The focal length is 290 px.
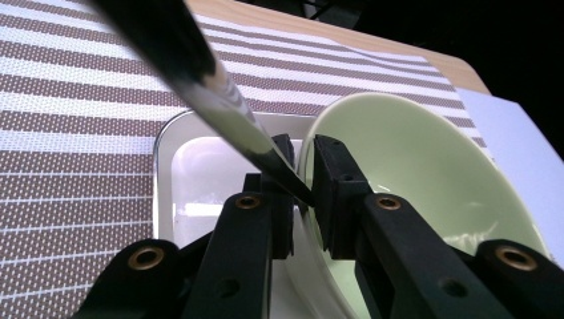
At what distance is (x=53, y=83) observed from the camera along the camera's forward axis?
0.153 m

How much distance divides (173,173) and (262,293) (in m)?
0.118

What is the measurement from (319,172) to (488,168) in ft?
0.357

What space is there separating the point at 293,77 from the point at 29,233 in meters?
0.183

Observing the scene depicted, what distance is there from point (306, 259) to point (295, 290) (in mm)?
63

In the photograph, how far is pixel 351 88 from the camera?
9.70 inches

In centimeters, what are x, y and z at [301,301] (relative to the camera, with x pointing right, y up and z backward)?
(0.9, -6.9, -14.0)

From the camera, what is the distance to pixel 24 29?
0.162 meters

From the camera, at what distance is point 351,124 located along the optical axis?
0.143m

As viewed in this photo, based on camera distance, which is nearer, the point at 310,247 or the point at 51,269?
the point at 310,247

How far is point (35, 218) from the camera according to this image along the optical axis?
0.396 ft

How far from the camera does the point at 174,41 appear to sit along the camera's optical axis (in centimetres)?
3.2

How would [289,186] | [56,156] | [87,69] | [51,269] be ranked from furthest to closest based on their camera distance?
[87,69]
[56,156]
[51,269]
[289,186]

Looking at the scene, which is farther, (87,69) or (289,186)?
(87,69)

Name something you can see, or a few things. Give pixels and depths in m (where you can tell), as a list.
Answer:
- pale green bowl [426,173]: 0.164 m
- dark glossy handle [200,73]
- small white square dish [200,180]: 0.155 m

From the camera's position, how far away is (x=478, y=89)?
1.312 ft

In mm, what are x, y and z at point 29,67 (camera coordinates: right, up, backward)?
(-134, 49, -152)

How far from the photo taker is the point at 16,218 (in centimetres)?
11.8
